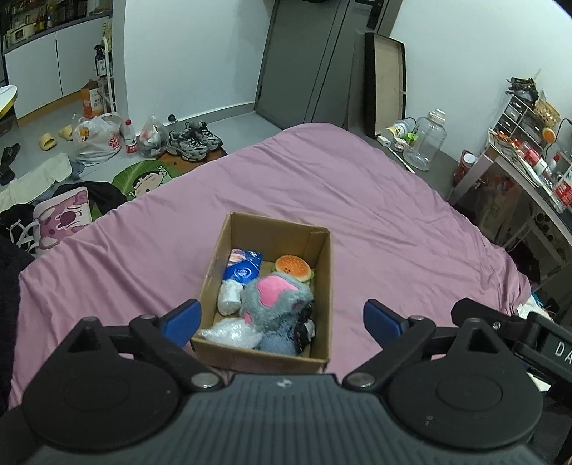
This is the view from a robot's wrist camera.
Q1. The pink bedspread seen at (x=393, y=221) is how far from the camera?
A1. 22.6 inches

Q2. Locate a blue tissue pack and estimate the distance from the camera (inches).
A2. (x=243, y=268), 15.8 inches

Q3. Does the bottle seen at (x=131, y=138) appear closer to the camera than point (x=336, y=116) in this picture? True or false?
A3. True

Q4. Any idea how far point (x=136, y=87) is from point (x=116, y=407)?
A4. 57.5 inches

